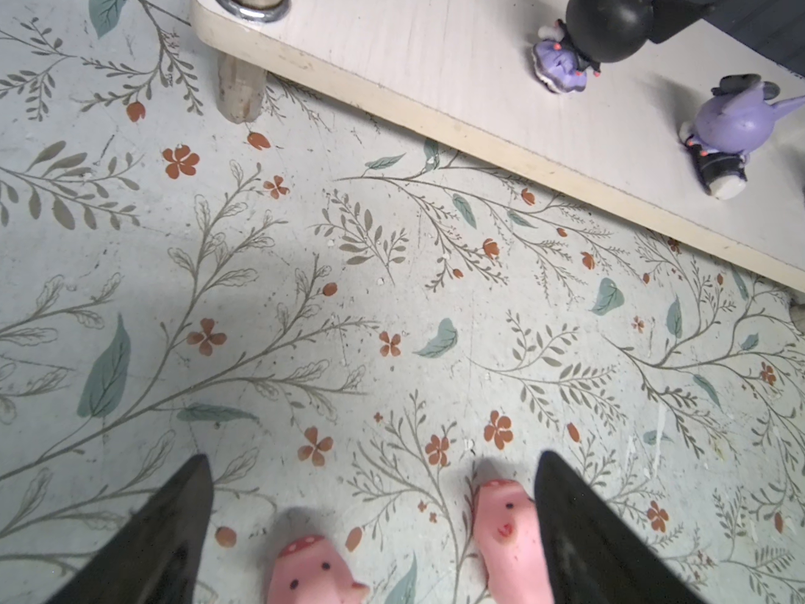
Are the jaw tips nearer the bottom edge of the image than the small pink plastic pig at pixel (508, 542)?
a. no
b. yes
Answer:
a. no
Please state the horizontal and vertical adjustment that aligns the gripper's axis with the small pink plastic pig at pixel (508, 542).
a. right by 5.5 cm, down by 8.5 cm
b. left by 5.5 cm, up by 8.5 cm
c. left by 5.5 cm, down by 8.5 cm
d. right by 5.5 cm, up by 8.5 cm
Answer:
a. right by 5.5 cm, down by 8.5 cm
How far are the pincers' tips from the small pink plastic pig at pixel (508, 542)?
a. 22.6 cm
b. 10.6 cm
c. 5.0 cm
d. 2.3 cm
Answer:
b. 10.6 cm
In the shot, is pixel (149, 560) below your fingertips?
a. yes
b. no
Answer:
a. yes
